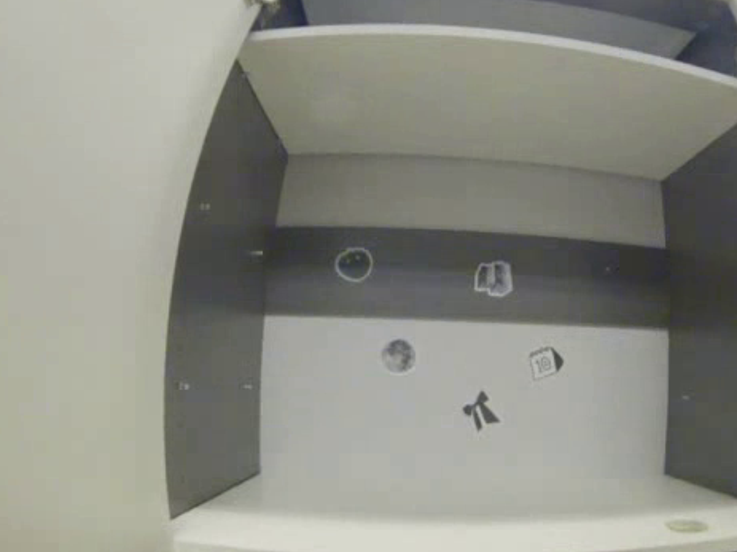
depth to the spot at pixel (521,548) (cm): 28.1
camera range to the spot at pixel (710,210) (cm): 47.5
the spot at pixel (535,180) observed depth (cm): 61.4
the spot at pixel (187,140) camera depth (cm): 35.7
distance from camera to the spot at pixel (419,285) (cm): 58.5
